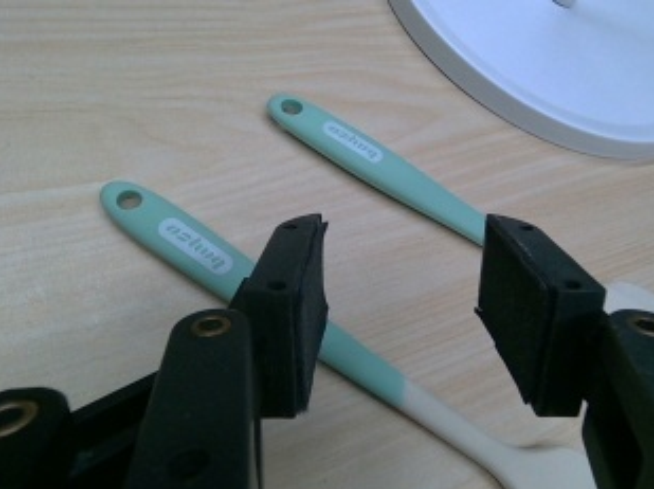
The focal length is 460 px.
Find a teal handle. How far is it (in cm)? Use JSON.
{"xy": [316, 128], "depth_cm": 16.8}
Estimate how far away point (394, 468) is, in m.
0.132
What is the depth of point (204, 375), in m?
0.063
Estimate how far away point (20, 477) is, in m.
0.050
